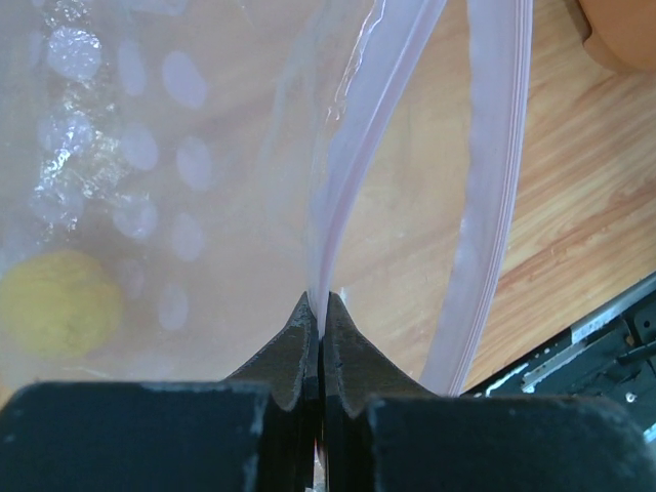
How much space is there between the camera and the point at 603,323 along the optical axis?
1.232ft

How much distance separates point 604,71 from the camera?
36.0cm

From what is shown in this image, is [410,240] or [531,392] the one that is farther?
[531,392]

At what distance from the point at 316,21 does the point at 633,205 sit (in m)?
0.301

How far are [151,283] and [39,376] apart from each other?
0.094m

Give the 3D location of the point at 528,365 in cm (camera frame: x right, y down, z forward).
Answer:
(16.5, 9.9, 36.3)

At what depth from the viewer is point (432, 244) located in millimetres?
340

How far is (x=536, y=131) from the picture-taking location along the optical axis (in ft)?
1.153

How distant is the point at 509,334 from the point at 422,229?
11.5 centimetres

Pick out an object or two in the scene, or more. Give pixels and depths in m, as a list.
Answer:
- zip-top bag (139, 154): 0.297 m

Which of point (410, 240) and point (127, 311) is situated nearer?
point (127, 311)

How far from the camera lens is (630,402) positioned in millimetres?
376

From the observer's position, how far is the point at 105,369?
301mm

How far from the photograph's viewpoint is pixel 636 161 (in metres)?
0.371

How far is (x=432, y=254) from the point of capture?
340 millimetres

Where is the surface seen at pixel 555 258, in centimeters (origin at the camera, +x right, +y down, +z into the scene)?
(18.6, 1.1, 36.1)

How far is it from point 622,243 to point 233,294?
324 mm
